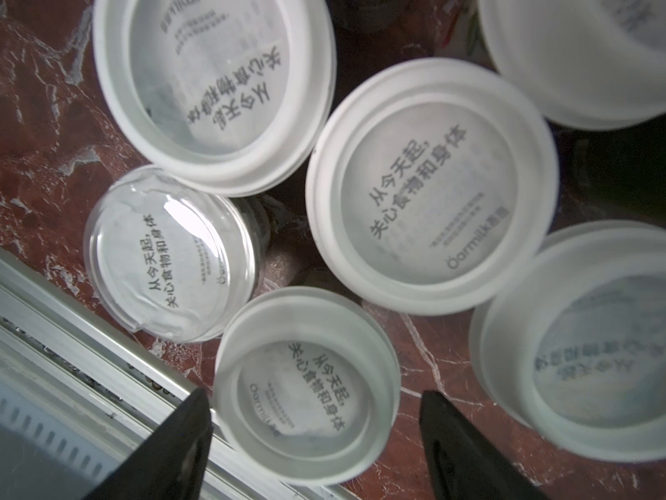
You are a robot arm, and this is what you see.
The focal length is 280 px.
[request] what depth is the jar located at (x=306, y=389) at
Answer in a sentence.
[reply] Its depth is about 10.2 cm.
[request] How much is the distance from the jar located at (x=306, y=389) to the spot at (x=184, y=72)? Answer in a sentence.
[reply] The distance is about 10.8 cm.
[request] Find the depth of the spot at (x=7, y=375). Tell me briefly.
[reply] Maybe 19.9 cm.
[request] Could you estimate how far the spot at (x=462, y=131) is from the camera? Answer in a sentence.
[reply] I'd say 8.1 cm.
